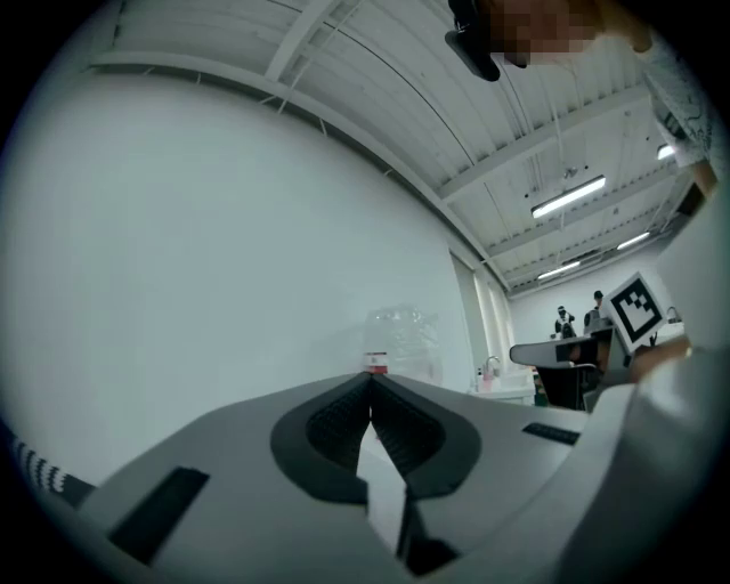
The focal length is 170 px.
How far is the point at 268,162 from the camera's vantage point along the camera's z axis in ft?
2.194

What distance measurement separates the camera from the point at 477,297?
2688mm

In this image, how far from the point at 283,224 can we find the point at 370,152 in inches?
48.63

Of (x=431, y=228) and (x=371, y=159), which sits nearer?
(x=371, y=159)

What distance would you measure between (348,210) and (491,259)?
10.127ft

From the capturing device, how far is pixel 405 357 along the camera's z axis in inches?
20.28

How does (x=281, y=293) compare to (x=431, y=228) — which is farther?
(x=431, y=228)

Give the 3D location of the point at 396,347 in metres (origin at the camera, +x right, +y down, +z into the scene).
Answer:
(0.090, 0.176, 0.527)

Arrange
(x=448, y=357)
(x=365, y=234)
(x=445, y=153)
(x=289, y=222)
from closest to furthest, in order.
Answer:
(x=289, y=222) < (x=365, y=234) < (x=448, y=357) < (x=445, y=153)

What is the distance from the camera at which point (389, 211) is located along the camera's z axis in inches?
48.61

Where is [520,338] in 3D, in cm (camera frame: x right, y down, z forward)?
(422.3, 128.4, 375.4)

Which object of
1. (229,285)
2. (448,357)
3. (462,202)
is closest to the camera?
(229,285)

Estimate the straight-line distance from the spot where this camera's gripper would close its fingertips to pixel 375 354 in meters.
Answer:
0.461

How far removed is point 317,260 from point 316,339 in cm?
32.1

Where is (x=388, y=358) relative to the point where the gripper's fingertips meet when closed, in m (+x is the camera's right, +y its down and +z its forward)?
(0.056, 0.156, 0.406)

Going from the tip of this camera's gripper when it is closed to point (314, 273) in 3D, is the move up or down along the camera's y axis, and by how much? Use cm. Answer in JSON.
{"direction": "up", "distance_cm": 12.9}

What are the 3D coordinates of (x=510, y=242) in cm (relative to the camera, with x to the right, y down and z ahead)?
(255.5, -89.1, 250.8)

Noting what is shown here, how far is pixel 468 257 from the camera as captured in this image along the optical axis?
8.386 ft

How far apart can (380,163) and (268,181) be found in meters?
1.177

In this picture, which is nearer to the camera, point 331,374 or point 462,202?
point 331,374

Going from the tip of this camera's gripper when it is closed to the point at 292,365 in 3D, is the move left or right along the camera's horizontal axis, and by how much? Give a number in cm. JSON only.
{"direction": "left", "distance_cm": 25.2}

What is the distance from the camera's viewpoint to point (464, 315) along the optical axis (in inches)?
60.89

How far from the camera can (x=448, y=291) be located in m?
1.454

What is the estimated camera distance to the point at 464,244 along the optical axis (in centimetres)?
248.5

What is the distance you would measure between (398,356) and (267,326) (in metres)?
0.426

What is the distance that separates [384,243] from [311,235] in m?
0.485

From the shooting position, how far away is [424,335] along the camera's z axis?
1.844 ft
